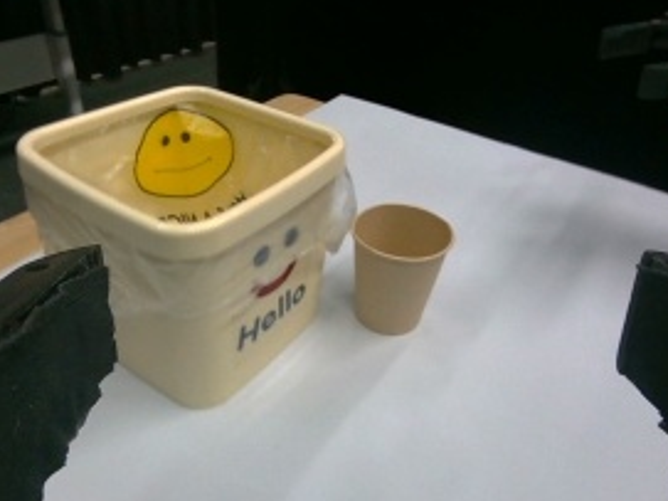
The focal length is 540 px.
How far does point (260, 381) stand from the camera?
37.4 cm

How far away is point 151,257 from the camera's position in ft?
0.88

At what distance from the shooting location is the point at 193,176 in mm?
421

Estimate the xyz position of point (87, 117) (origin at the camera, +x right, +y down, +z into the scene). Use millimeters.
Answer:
(-164, -89, 350)

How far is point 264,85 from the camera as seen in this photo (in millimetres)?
1709

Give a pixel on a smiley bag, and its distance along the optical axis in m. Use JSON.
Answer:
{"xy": [186, 151], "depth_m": 0.415}

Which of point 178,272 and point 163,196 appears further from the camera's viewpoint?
point 163,196

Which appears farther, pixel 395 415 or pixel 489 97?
pixel 489 97

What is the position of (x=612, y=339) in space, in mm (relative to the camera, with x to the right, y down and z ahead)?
(223, 71, 436)

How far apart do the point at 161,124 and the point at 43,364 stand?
0.36 m

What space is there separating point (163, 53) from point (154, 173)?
2469 millimetres

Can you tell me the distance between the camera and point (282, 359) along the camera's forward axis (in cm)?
39.1

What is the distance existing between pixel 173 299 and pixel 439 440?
19.3 cm

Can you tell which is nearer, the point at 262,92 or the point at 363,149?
the point at 363,149

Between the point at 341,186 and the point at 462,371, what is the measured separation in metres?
0.16

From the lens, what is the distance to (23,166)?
30.4 cm

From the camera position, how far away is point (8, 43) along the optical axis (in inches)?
67.30

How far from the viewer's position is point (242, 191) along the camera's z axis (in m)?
0.43
